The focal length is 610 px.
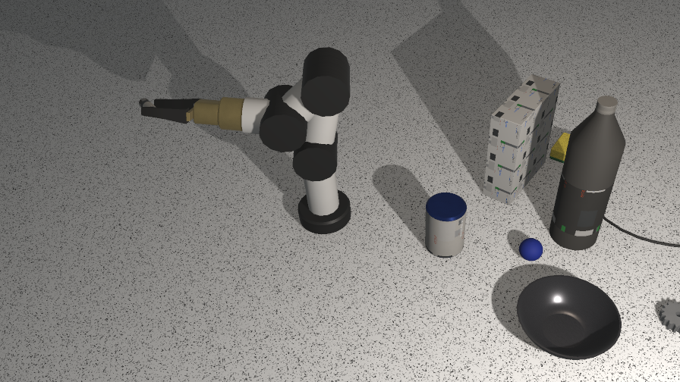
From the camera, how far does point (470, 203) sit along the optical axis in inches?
49.88

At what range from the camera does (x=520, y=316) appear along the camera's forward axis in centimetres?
101.2

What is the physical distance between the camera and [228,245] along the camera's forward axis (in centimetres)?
124.0

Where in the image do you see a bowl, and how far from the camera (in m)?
[568, 317], 1.047 m

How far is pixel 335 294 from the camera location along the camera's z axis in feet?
3.704

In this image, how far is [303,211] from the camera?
4.077 ft

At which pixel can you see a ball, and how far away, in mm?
(530, 249), 1118 mm

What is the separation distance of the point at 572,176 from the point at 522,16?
90.1 cm

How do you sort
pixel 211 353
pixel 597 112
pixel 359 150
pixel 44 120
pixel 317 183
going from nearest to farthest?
pixel 597 112, pixel 211 353, pixel 317 183, pixel 359 150, pixel 44 120

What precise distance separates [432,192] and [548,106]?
0.947ft

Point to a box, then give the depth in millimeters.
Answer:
[520,138], 1135 millimeters

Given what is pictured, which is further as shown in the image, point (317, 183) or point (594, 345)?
point (317, 183)

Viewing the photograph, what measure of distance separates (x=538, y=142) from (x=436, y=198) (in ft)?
0.886

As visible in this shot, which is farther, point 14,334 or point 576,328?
point 14,334

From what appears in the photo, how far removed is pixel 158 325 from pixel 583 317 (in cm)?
74.8

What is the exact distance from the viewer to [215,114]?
105.5cm

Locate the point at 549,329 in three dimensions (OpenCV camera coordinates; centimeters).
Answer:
(35.3, 23.3, 103.4)

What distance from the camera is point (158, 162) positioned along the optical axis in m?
1.451

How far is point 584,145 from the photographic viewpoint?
1.003 m

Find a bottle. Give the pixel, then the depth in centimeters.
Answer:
(587,177), 103.2 centimeters

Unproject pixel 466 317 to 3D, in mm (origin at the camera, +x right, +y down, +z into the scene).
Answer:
(220, 221, 1068)
